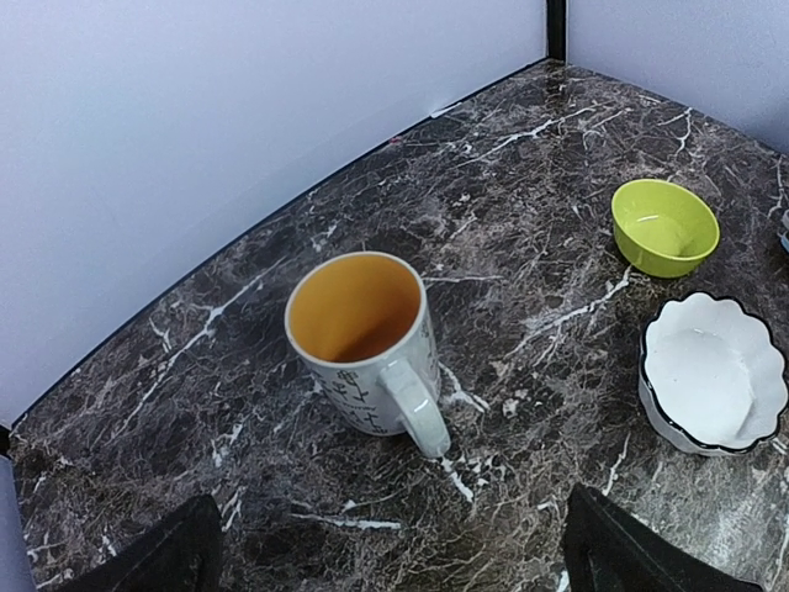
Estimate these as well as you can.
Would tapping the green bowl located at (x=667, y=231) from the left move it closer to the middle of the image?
no
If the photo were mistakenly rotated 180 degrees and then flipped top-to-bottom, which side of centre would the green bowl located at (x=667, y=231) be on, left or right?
left
